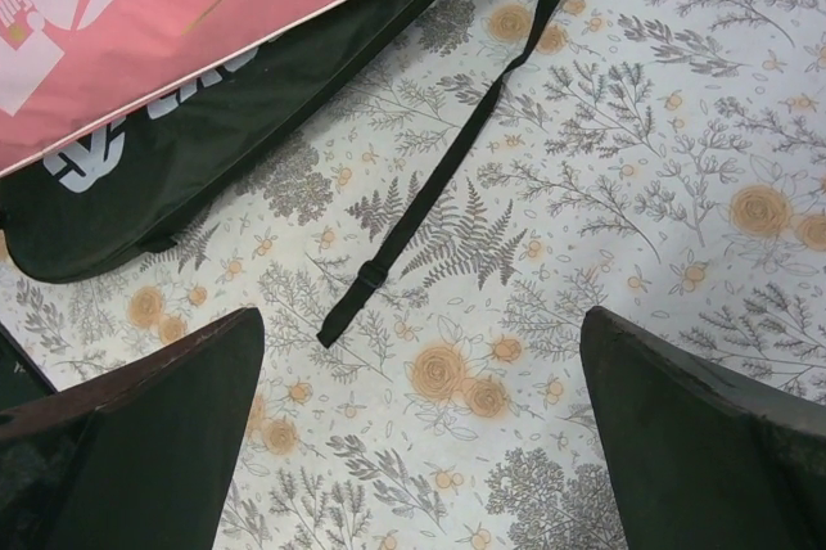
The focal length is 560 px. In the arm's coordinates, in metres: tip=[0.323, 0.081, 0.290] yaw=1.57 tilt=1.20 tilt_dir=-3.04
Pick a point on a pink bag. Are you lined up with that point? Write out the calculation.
Pink bag: at (116, 10)
Going straight down, the gripper lands at: (524, 384)
Offset right in the picture ≈ -0.275 m
Offset up in the picture ≈ 0.270 m
Picture right, in the arm's axes = (cos(yaw), sin(yaw)) = (cos(1.57), sin(1.57)) = (0.001, 1.000)
Picture up, in the arm's axes = (-sin(yaw), cos(yaw)) = (-1.000, 0.001)
Move = offset right × picture right + offset up × picture up = -0.275 × (0.001, 1.000) + 0.270 × (-1.000, 0.001) = (-0.270, -0.275) m
New position = tip + move = (0.323, 0.081) + (-0.270, -0.275) = (0.053, -0.194) m
Distance to move = √((-0.270)² + (-0.275)²) = 0.385 m
Lined up (within 0.02 m)? 0.385 ≥ 0.02, so no
